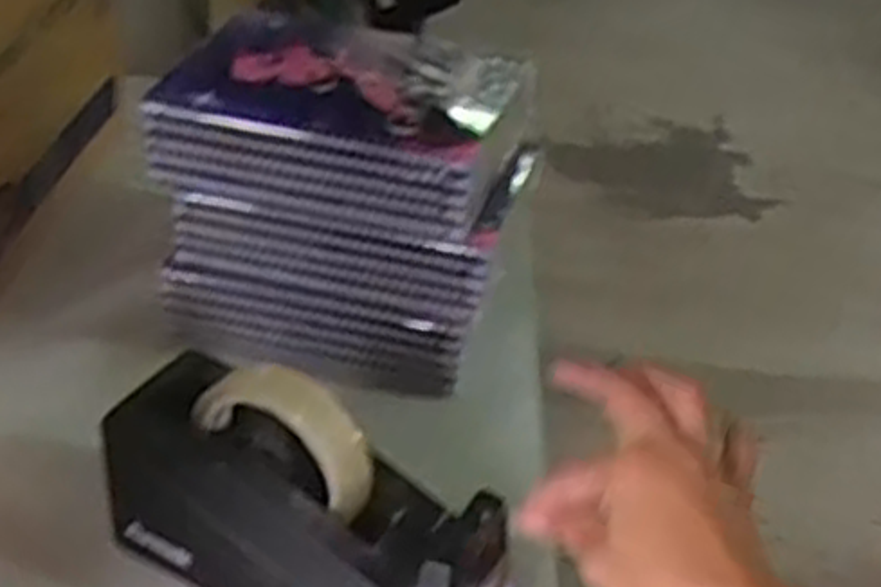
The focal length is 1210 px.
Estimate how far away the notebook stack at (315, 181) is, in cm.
76.0
